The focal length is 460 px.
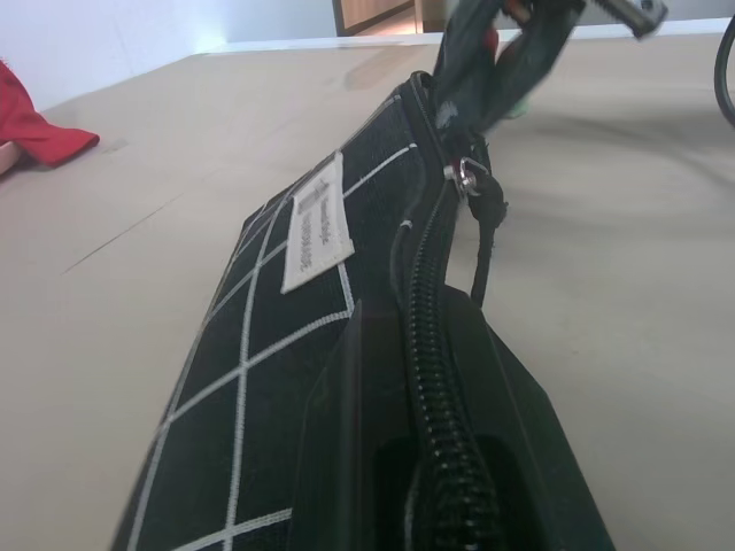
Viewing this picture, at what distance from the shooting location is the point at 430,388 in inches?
2.50

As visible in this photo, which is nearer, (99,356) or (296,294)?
(296,294)

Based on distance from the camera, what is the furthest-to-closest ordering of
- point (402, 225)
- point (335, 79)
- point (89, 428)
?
point (335, 79), point (89, 428), point (402, 225)

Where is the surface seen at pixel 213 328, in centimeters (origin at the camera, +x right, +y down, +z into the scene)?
(-5.2, 1.8, 15.1)

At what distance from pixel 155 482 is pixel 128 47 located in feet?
2.49

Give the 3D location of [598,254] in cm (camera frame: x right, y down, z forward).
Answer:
(10.0, -0.8, 19.8)

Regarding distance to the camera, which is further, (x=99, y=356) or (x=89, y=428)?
(x=99, y=356)

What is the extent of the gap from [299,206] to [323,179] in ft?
0.04

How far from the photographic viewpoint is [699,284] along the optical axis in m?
0.18

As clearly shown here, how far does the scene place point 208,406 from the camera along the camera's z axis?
0.12 meters

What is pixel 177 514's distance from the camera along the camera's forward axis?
0.344ft

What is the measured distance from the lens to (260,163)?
33.6 centimetres

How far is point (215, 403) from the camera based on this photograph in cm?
12.3

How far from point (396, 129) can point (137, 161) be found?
313mm

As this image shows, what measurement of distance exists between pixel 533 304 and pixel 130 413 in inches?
6.09

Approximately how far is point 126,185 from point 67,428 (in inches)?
9.07

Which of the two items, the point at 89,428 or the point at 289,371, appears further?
the point at 89,428

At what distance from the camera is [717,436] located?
12.7 centimetres

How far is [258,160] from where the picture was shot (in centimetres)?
34.2

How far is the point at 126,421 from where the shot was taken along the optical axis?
6.23 inches

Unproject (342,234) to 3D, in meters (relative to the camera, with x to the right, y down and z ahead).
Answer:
(-0.008, -0.011, 0.135)

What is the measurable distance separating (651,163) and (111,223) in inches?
12.86

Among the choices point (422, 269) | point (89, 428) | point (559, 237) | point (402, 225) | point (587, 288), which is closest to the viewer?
point (422, 269)
